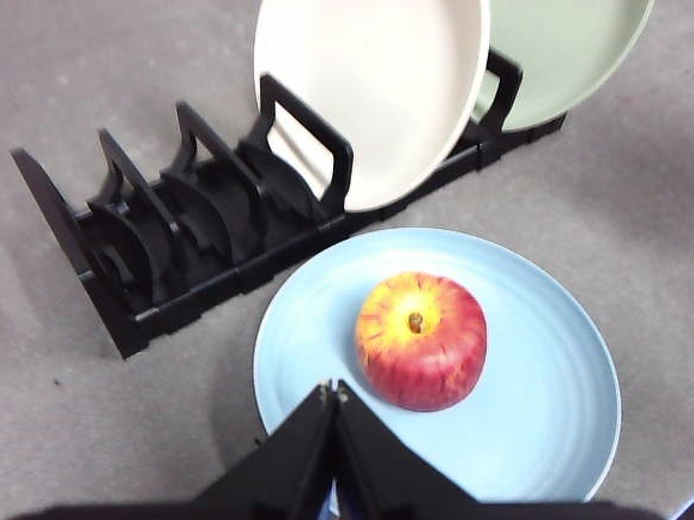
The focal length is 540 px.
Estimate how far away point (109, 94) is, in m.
0.50
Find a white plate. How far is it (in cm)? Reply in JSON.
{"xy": [388, 68], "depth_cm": 35.9}
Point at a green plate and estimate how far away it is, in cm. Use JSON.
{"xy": [569, 44], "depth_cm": 40.4}
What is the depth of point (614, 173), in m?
0.44
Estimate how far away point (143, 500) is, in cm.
28.1
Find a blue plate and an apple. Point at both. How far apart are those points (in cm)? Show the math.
Blue plate: pixel (532, 436), depth ≈ 29.8 cm
Apple: pixel (421, 326), depth ≈ 28.1 cm
Difference across the image ≈ 8.8 cm
Depth difference = 29.8 - 28.1 = 1.7 cm
Total distance = √(difference across the image² + depth difference²) = √(8.8² + 1.7²) = 9.0 cm
